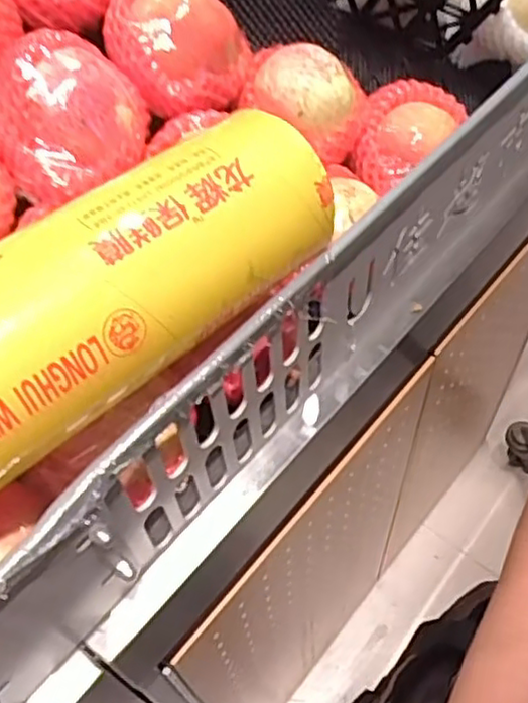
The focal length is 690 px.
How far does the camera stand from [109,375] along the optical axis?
0.328 metres

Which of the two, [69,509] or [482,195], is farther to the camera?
[482,195]

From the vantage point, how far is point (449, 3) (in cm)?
58.1

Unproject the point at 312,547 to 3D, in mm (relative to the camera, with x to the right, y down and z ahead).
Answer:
(92, 369, 1283)

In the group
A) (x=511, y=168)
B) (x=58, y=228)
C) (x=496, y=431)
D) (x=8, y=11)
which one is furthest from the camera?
(x=496, y=431)

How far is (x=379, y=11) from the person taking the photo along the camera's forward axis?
0.602 meters

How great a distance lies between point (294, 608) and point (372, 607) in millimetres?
149

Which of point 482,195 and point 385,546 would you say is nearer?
point 482,195

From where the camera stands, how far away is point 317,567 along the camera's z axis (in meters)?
1.276

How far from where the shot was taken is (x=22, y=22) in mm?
453

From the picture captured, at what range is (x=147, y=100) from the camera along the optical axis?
0.481 meters

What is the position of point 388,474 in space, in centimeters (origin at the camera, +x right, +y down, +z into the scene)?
(23.7, 23.5, 129.4)

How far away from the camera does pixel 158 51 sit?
460 mm

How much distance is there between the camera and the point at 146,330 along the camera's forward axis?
33.5 cm

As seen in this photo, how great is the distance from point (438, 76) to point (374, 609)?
3.162 ft

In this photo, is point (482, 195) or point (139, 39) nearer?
point (139, 39)

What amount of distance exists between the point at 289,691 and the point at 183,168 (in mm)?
1100

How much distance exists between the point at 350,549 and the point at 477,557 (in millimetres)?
257

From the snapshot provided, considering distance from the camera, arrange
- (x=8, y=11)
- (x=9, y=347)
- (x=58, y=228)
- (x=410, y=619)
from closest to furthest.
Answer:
(x=9, y=347) < (x=58, y=228) < (x=8, y=11) < (x=410, y=619)

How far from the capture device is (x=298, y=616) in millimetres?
1248

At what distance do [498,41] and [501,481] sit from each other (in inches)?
40.28

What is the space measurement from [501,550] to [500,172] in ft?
3.179

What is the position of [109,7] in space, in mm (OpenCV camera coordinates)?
(-101, -227, 478)
